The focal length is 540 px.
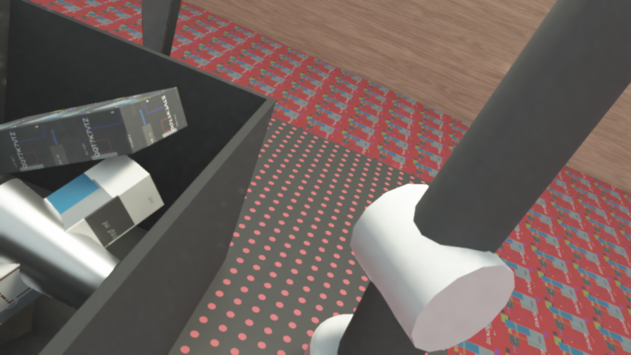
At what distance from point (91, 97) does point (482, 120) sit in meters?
0.41

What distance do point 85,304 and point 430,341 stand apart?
0.964 ft

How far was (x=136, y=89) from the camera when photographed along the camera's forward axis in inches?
22.30

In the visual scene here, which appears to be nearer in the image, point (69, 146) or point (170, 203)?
point (69, 146)

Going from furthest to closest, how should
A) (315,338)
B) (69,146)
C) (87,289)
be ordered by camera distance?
(315,338)
(69,146)
(87,289)

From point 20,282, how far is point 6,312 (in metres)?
0.03

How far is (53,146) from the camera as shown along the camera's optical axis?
0.43 meters

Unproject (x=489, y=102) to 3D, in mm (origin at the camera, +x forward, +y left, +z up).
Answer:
(424, -137, 59)

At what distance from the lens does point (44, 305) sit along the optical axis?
511mm

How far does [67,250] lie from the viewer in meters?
0.39

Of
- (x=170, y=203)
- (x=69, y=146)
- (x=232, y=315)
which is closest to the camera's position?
(x=69, y=146)

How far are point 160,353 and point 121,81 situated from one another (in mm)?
282

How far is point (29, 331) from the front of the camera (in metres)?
0.48

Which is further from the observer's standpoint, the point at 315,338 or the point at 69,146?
the point at 315,338

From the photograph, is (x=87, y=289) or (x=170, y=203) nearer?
(x=87, y=289)

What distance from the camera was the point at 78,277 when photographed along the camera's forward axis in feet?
1.28

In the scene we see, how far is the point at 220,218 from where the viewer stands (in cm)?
49.9

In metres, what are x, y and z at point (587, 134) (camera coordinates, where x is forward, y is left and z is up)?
(0.399, -0.203, 0.032)

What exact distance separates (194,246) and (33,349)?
183 millimetres

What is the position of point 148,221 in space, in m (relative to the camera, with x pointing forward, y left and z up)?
(0.641, 0.200, -0.053)

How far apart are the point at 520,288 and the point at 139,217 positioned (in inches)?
84.90

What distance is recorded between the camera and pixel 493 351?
1.88m

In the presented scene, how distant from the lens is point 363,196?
0.90m
